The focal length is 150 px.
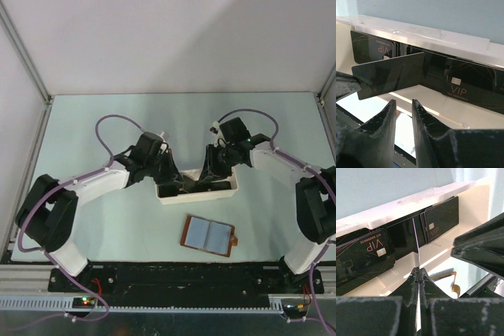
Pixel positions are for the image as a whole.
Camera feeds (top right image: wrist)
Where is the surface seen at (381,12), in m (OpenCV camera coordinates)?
(-0.054, -0.101, 0.208)

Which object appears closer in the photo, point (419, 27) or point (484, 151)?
point (484, 151)

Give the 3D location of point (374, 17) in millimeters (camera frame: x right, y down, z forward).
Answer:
(-66, -95, 210)

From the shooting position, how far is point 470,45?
0.133 meters

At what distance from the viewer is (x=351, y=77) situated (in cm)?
15.6

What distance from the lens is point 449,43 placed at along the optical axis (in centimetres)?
13.3

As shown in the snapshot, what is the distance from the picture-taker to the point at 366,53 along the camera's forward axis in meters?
0.227

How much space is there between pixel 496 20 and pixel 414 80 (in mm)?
114

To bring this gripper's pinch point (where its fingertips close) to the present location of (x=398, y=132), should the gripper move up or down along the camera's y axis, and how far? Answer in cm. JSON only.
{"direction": "down", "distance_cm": 8.4}

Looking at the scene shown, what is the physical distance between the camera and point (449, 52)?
12.4cm

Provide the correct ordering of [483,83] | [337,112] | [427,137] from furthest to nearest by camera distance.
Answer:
[337,112]
[483,83]
[427,137]

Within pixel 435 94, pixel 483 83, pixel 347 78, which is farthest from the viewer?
pixel 435 94

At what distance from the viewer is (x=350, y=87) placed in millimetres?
155

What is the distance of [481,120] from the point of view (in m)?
0.185

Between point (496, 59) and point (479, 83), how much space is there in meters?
0.074

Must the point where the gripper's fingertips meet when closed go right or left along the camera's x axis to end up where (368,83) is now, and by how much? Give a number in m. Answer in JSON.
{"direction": "left", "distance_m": 0.044}

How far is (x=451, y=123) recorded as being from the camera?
17.5 centimetres

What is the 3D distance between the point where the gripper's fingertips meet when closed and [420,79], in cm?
7.3

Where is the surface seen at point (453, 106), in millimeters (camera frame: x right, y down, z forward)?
(42, 29, 198)

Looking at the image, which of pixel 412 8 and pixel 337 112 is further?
pixel 337 112

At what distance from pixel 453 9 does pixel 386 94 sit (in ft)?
0.426

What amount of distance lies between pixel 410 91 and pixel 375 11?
0.128 m

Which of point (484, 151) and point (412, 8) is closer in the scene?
point (484, 151)

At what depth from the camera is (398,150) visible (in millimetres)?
362

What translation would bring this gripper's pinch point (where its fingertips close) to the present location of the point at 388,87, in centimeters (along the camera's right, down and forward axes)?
(-2.5, -1.4, 4.1)

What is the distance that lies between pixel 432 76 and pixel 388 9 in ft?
0.361

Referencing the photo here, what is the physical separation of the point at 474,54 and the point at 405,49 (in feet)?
0.352
